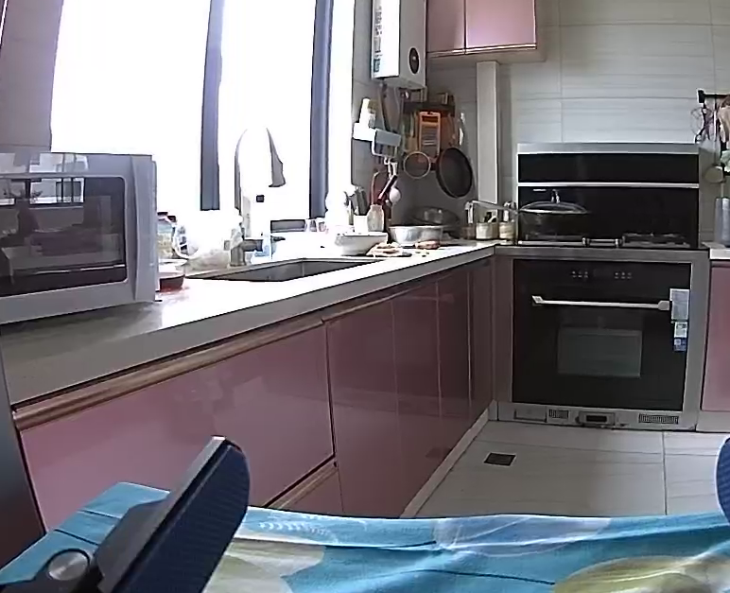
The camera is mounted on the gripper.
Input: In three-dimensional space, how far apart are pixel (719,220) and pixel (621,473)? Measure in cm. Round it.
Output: 116 centimeters
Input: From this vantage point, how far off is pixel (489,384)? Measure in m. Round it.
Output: 2.54 meters
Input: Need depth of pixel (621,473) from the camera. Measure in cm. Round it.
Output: 192 centimeters
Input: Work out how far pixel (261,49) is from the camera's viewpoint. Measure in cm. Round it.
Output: 211 centimeters
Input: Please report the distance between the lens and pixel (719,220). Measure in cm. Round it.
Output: 214 centimeters
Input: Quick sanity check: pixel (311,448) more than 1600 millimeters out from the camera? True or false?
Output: false
